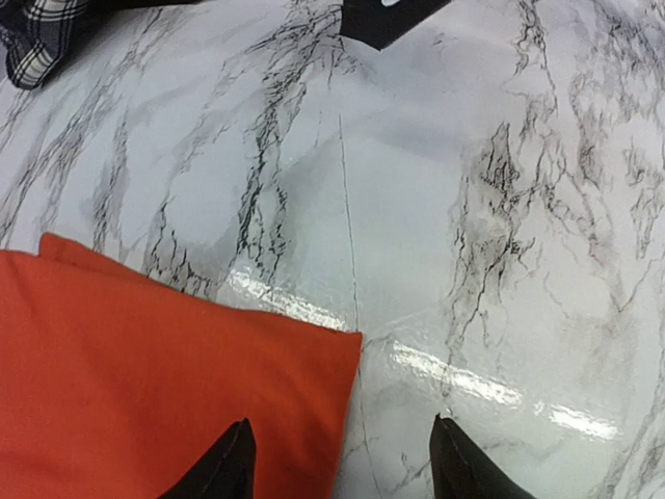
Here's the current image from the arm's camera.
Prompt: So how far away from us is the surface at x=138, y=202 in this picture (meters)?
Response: 0.168 meters

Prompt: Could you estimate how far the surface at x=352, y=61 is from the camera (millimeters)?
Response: 175 millimeters

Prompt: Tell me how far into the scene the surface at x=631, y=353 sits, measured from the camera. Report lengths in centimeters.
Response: 12.7 centimeters

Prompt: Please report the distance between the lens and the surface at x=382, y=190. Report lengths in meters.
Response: 0.156 meters

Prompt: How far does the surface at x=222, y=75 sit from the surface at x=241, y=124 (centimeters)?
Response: 4.3 centimeters

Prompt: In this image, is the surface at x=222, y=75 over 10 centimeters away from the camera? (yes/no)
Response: Yes

